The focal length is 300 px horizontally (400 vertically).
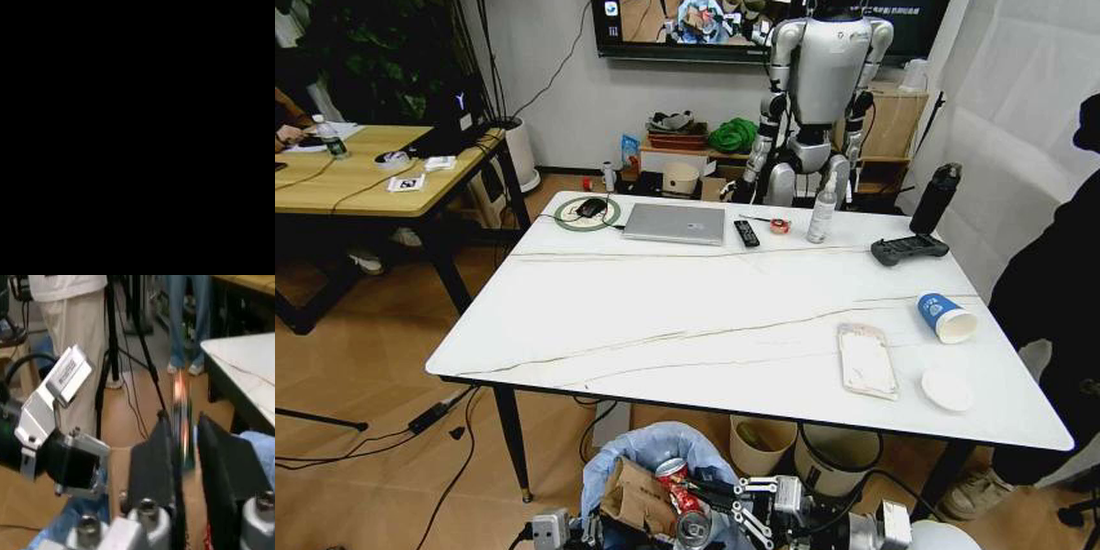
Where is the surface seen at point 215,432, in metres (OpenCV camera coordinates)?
(0.031, 0.006, 0.118)

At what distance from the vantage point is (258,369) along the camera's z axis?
0.585 meters

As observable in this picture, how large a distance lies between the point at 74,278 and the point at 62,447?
842 mm

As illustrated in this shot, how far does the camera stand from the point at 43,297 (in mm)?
1092

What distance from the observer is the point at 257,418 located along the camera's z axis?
0.475 metres

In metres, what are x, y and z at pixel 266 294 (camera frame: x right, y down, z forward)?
(0.657, -0.448, 1.497)

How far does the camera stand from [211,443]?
0.112 m

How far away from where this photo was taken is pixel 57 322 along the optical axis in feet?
3.647

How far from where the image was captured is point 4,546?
1281 millimetres

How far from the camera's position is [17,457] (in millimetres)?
317

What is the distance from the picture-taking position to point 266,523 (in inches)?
3.13

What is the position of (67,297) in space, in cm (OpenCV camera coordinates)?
(-24.1, -29.8, 106.3)

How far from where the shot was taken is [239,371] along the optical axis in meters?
0.583
